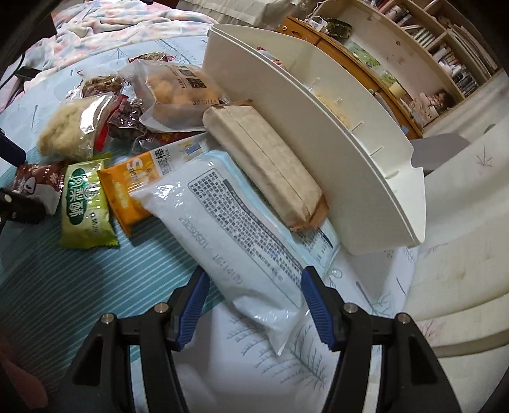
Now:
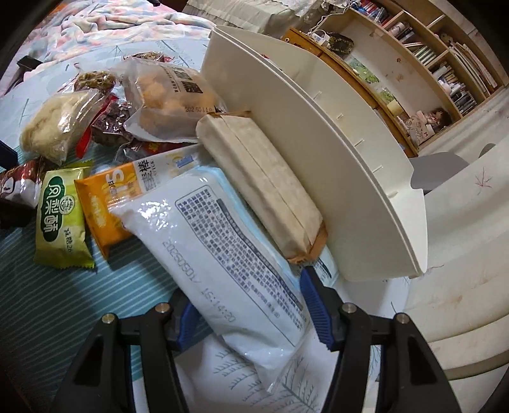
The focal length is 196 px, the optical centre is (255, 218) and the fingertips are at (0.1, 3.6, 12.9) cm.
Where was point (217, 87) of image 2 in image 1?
[219, 80]
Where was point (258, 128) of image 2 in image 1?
[259, 115]
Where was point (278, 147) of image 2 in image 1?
[279, 130]
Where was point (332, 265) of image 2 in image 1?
[333, 237]
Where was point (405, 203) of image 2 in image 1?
[405, 181]
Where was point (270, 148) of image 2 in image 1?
[270, 132]
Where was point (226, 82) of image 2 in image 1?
[227, 76]
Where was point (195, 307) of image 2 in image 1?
[207, 273]
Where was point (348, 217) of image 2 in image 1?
[344, 190]
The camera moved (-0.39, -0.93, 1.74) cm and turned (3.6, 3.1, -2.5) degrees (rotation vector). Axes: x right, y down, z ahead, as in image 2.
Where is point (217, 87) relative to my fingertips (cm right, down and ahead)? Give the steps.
Match in image 1: (219, 80)
Lens distortion: too large to triangulate
Depth ≈ 15.4 cm
Right of the camera ≈ -3.7 cm
Down from the camera ≈ -12.7 cm
From the fingertips = (right, down, depth) - fingertips = (-3.7, -12.7, 15.4) - (0.1, 3.6, 12.9) = (-3.8, -16.3, 2.5) cm
Between the fingers? no
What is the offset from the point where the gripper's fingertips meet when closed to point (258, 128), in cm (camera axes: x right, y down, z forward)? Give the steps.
Match in image 1: (259, 115)
Lens distortion: too large to triangulate
Depth ≈ 14.0 cm
Right of the camera ≈ 0.3 cm
Down from the camera ≈ -7.0 cm
From the fingertips = (right, down, depth) - fingertips = (0.3, -7.0, 14.0) - (0.1, 3.6, 12.9) = (0.2, -10.6, 1.1) cm
Between the fingers? no
